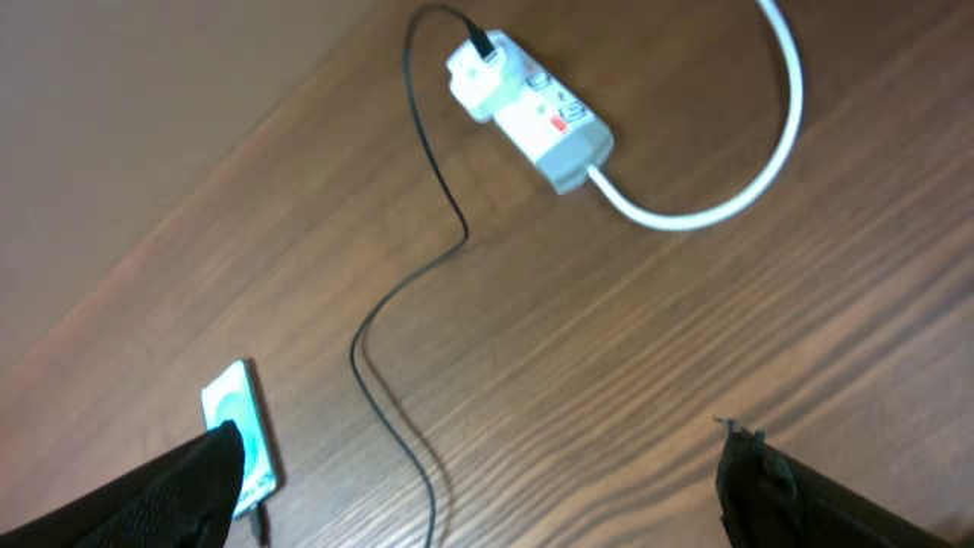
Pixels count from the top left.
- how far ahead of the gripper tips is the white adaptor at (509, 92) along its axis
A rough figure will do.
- 40 centimetres from the fingertips.
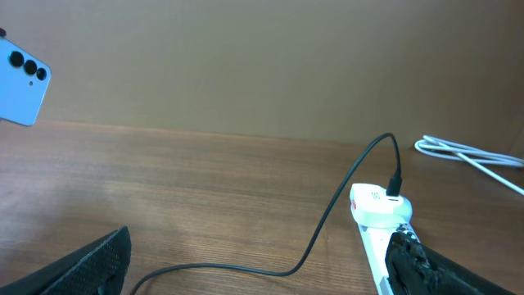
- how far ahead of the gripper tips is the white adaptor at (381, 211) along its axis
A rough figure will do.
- 19 centimetres from the fingertips.
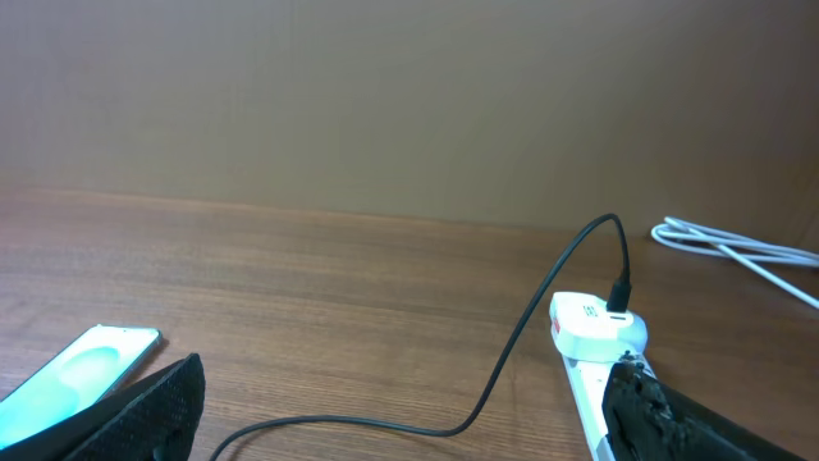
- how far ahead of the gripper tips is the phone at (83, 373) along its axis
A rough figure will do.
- 17 centimetres from the fingertips.
